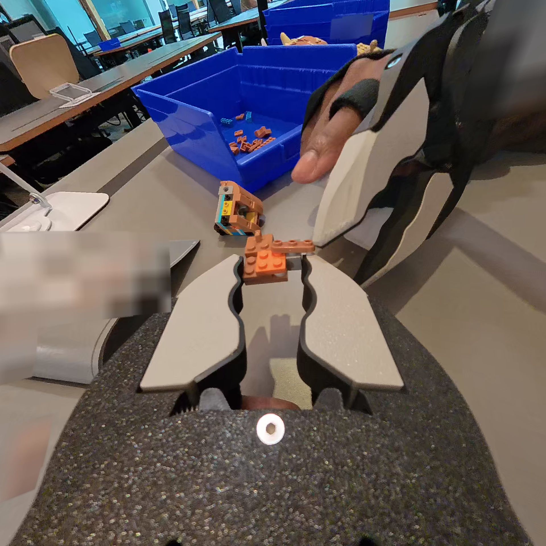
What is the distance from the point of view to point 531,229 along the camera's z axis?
0.20m

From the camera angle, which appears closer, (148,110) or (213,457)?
(213,457)

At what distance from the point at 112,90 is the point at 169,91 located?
164.9 centimetres

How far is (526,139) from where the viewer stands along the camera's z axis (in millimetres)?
243

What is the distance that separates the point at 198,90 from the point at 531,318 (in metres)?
0.56

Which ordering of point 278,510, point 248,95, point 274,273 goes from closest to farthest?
point 278,510 → point 274,273 → point 248,95

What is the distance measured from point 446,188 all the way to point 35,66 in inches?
83.30

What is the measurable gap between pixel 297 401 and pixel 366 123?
0.540ft

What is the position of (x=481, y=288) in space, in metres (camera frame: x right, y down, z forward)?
(0.159, 0.012, 0.175)

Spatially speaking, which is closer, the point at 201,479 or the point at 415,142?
the point at 201,479

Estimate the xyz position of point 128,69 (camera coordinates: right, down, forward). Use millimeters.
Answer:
(-1201, -1687, 1902)

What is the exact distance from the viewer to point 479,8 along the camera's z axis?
0.13 m

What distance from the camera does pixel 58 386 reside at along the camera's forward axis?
17.7 cm

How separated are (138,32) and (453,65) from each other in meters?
7.18

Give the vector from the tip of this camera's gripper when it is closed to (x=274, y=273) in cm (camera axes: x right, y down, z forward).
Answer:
(0.2, 1.0, -2.5)

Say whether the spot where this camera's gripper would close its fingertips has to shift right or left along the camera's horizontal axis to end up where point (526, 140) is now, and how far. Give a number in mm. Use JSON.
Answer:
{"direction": "right", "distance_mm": 271}

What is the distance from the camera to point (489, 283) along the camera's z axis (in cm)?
17.6

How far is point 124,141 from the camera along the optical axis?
1.787 feet

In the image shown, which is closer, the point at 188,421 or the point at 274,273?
the point at 188,421

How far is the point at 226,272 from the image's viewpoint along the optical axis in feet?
0.36

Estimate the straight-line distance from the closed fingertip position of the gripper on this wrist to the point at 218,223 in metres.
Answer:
0.12

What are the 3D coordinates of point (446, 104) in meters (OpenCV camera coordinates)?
(0.093, -0.091, 0.123)

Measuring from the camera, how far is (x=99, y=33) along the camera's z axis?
4.66m

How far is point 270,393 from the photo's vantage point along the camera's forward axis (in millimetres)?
157

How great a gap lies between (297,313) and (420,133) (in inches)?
5.52

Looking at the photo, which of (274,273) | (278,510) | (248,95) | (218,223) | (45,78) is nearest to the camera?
(278,510)

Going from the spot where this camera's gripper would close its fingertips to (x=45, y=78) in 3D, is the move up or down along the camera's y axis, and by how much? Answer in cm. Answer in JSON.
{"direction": "up", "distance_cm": 112.8}
